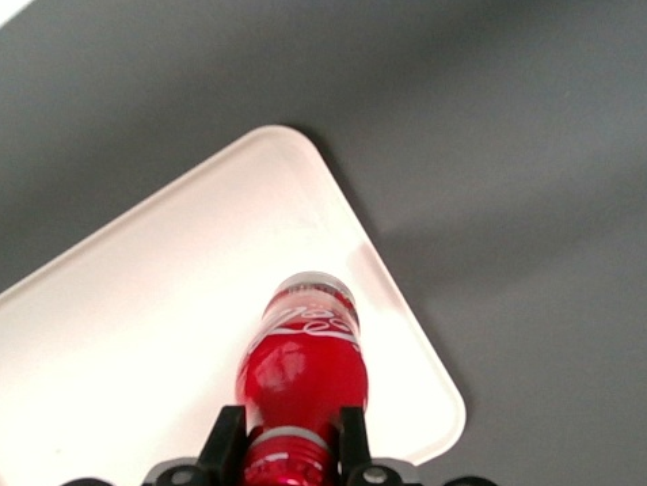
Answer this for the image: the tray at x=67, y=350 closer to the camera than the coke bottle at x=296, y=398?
no

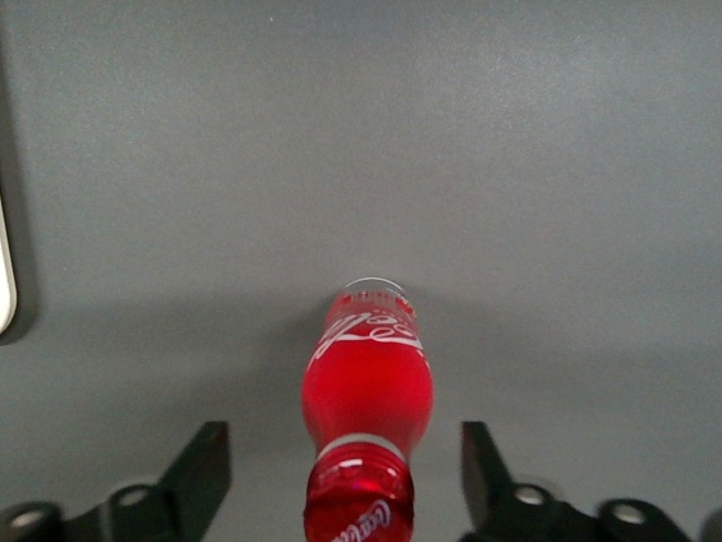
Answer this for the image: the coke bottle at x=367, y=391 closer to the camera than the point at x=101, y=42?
yes

